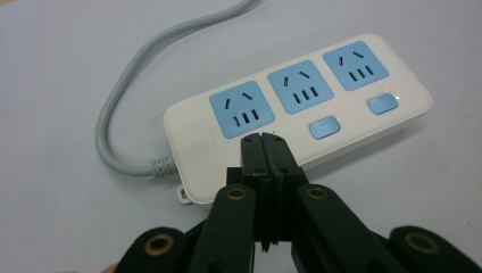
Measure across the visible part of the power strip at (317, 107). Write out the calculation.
True size ≈ 16.4 cm
Opposite edges: (175, 161), (410, 72)
Size in the image = sqrt((410 - 175)^2 + (161 - 72)^2) = 251 px
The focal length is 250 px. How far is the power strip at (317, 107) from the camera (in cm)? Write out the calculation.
Distance = focal length * true size / size in the image = 250 * 16.4 / 251 = 16.3 cm
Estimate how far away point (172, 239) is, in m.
0.058
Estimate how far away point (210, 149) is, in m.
0.150
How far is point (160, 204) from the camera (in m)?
0.168
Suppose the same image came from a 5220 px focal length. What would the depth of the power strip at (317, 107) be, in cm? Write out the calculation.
Distance = focal length * true size / size in the image = 5220 * 16.4 / 251 = 341.1 cm
